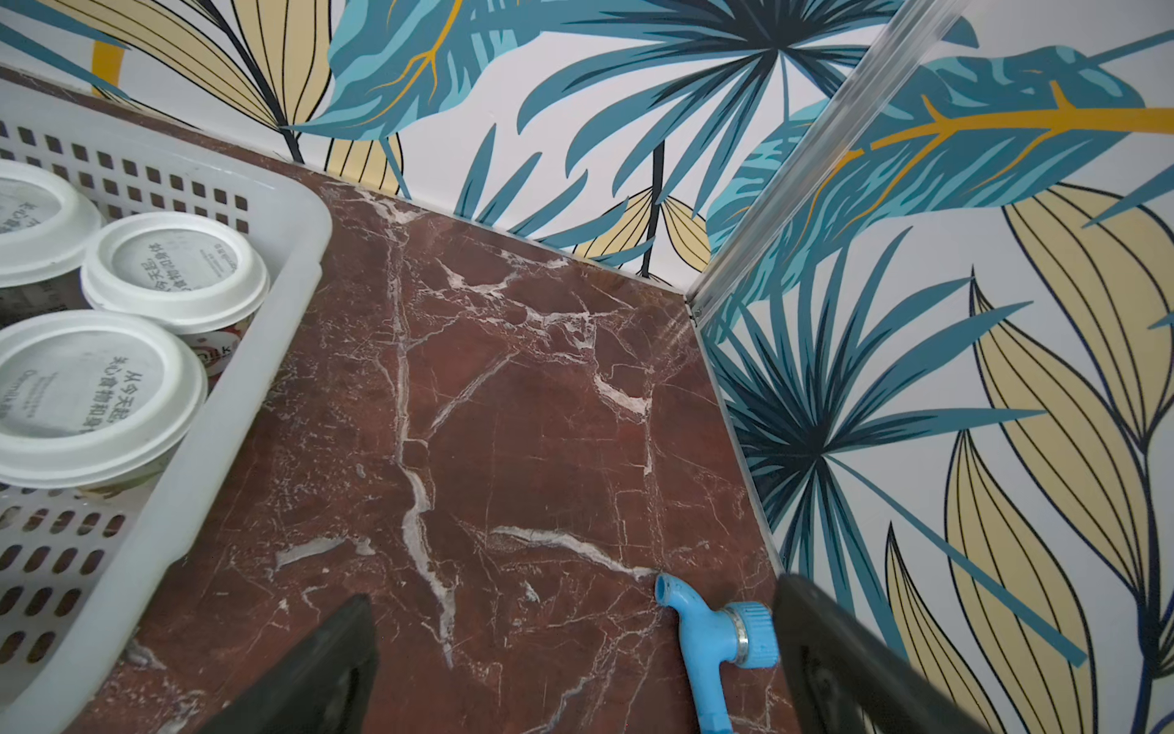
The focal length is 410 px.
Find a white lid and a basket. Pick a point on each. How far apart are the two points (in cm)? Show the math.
White lid: pixel (104, 386), depth ≈ 17.8 cm
Basket: pixel (87, 554), depth ≈ 19.5 cm
Gap across the image ≈ 8.0 cm
Depth gap = 19.5 - 17.8 = 1.7 cm
Straight-line distance = √(gap across the image² + depth gap²) = √(8.0² + 1.7²) = 8.2 cm
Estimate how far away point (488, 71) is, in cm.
40.8
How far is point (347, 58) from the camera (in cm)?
38.9
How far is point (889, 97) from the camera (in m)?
0.42
